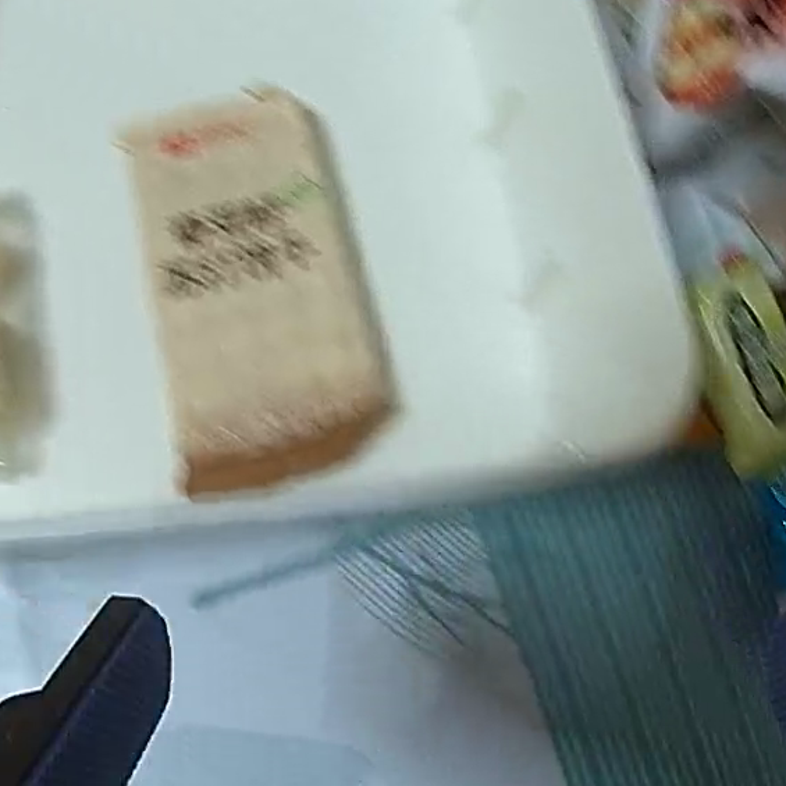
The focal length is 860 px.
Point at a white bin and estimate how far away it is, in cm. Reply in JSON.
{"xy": [578, 217], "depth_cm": 23.1}
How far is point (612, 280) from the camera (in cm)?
21.7
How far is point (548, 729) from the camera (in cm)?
24.2
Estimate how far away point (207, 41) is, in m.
0.290
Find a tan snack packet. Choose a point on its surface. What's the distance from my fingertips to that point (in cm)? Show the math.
Where the fingertips would meet: at (456, 604), depth ≈ 13.1 cm
Tan snack packet: at (258, 288), depth ≈ 25.0 cm
Ahead = object depth - fingertip depth = 25.0 - 13.1 = 11.9 cm
Right of the fingertips ≈ -6.0 cm
Down from the fingertips ≈ -6.2 cm
Straight-line distance = √(ahead² + right² + down²) = √(11.9² + (-6.0)² + (-6.2)²) = 14.7 cm
